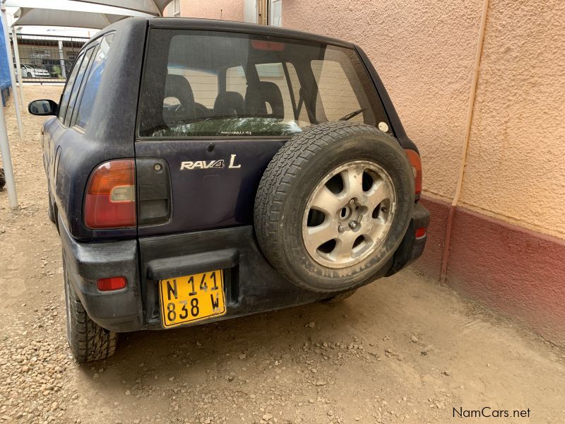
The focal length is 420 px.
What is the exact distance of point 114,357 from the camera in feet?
7.85

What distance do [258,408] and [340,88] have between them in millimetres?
1761

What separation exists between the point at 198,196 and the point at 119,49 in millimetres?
736

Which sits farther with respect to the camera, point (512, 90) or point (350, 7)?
point (350, 7)

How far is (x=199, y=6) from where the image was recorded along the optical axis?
9180 millimetres

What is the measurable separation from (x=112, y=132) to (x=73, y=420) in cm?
134

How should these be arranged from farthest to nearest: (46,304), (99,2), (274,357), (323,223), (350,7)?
(99,2) → (350,7) → (46,304) → (274,357) → (323,223)

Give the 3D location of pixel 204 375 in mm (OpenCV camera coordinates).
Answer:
(-421, 883, 2264)

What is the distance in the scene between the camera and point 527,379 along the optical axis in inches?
92.8

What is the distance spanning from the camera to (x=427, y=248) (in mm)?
3492

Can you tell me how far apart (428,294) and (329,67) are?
1.93 metres

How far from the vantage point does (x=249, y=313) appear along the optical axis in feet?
6.82

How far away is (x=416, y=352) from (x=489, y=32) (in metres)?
2.21

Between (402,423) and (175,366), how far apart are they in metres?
1.22

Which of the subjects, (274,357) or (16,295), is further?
(16,295)

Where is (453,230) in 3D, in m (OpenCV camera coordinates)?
(1.32, 0.15, 3.25)

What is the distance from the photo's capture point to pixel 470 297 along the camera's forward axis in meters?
3.18

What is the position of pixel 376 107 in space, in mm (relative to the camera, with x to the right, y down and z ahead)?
(551, -618, 2471)

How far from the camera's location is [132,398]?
2094mm

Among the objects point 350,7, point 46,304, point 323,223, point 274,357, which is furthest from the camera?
point 350,7

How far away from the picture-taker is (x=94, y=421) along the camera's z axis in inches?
76.6

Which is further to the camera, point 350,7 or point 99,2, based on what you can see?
point 99,2

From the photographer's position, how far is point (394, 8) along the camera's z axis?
376cm
